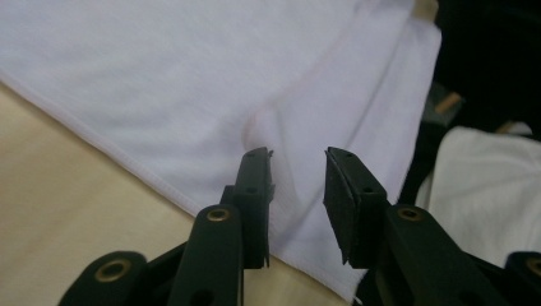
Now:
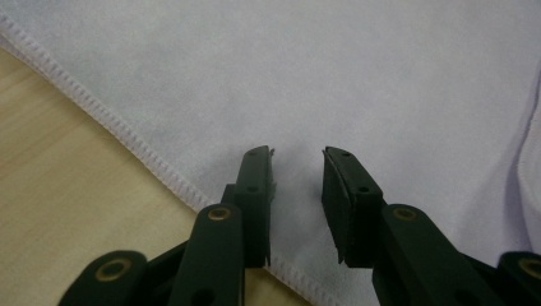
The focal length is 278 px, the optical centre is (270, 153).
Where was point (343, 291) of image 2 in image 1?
hidden
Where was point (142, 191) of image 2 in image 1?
[97, 168]
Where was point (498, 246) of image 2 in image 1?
hidden
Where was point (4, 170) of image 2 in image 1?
out of view
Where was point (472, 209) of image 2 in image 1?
hidden
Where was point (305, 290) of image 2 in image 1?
hidden
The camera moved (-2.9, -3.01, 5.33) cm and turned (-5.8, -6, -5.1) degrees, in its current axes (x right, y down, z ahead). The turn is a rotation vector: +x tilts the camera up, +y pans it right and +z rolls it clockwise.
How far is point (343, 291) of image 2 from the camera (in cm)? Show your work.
Match in image 1: hidden, so can't triangulate
Estimated depth ≈ 9.5 cm
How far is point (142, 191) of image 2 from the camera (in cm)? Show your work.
Match in image 1: (97, 168)
Lens distortion: small
Corrected for the turn = (97, 168) rotated by (5.8, 6, 5.1) degrees = (135, 126)
Disparity in y = 126 − 191 = -65 px
Pixels from centre = 126 − 153 = -27 px
Depth = (focal length × move down − pixels from centre × move ahead) ÷ disparity = (278 × (-3.01) − (-27) × 5.33) ÷ (-65) = (-836.78 − (-143.91)) ÷ (-65) = -692.87 ÷ (-65) = 10.7 cm
